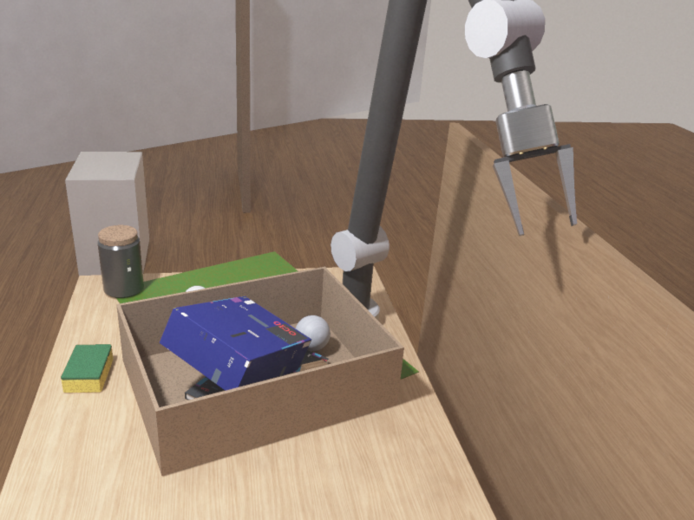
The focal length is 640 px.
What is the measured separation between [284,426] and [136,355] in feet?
0.83

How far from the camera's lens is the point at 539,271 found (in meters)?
1.06

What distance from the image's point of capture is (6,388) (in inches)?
87.69

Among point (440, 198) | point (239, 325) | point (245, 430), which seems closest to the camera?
point (245, 430)

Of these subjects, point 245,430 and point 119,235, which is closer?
point 245,430

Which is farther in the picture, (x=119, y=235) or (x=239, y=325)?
(x=119, y=235)

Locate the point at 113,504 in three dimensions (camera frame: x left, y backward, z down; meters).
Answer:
(0.321, -0.877, 0.336)

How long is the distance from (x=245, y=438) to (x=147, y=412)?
0.15 metres

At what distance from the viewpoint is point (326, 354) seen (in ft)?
3.98

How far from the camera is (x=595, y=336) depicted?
90.4 centimetres

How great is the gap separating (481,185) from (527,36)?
1.345 feet

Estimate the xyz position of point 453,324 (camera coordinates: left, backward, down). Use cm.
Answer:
(-24.2, -145.2, 14.7)

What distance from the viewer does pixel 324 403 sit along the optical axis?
1.02 metres

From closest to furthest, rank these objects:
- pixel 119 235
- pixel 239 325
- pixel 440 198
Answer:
1. pixel 239 325
2. pixel 119 235
3. pixel 440 198

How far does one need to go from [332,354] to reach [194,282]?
0.40m

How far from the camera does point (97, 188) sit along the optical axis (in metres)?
2.77

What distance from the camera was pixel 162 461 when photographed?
36.00 inches

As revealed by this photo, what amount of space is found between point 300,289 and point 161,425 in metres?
0.45

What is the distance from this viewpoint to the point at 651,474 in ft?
2.60

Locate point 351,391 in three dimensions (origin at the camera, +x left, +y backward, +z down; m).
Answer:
(-0.008, -1.033, 0.212)

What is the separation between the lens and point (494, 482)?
125.8 cm

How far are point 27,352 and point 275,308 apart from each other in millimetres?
1597

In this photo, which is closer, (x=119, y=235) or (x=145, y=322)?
(x=145, y=322)
